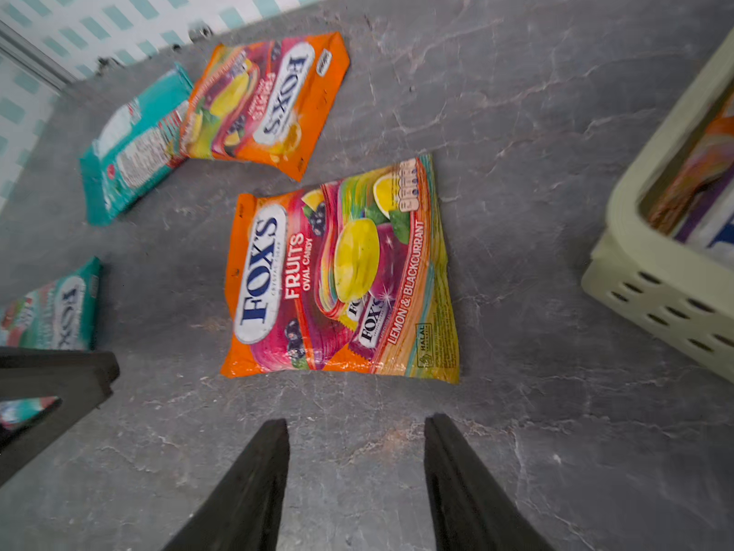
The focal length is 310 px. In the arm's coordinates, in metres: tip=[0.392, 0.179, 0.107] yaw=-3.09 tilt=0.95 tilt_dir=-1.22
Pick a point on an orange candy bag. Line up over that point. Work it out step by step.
Orange candy bag: at (262, 96)
Going straight down, the gripper lands at: (418, 432)
Offset right in the picture ~ -0.119 m
Offset up in the picture ~ 0.261 m
Picture right, in the arm's axes = (cos(yaw), sin(yaw)) = (cos(-3.09), sin(-3.09)) = (-0.999, -0.052)
Picture up, in the arm's axes = (-sin(yaw), cos(yaw)) = (0.052, -0.999)
Move = offset right * picture right + offset up * picture up = -0.119 * (-0.999, -0.052) + 0.261 * (0.052, -0.999) = (0.132, -0.255) m
Target = tip + move = (0.392, 0.179) + (0.132, -0.255) = (0.524, -0.076) m
Distance to move = sqrt(0.132**2 + (-0.255)**2) = 0.287 m
Already lined up (within 0.02 m)? 0.287 >= 0.02, so no
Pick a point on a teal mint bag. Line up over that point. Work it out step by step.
Teal mint bag: at (130, 157)
Going straight down, the gripper lands at: (418, 432)
Offset right in the picture ~ -0.289 m
Offset up in the picture ~ 0.246 m
Picture right, in the arm's axes = (cos(yaw), sin(yaw)) = (cos(-3.09), sin(-3.09)) = (-0.999, -0.052)
Picture up, in the arm's axes = (-sin(yaw), cos(yaw)) = (0.052, -0.999)
Move = offset right * picture right + offset up * picture up = -0.289 * (-0.999, -0.052) + 0.246 * (0.052, -0.999) = (0.302, -0.231) m
Target = tip + move = (0.392, 0.179) + (0.302, -0.231) = (0.694, -0.052) m
Distance to move = sqrt(0.302**2 + (-0.231)**2) = 0.380 m
Already lined up (within 0.02 m)? 0.380 >= 0.02, so no
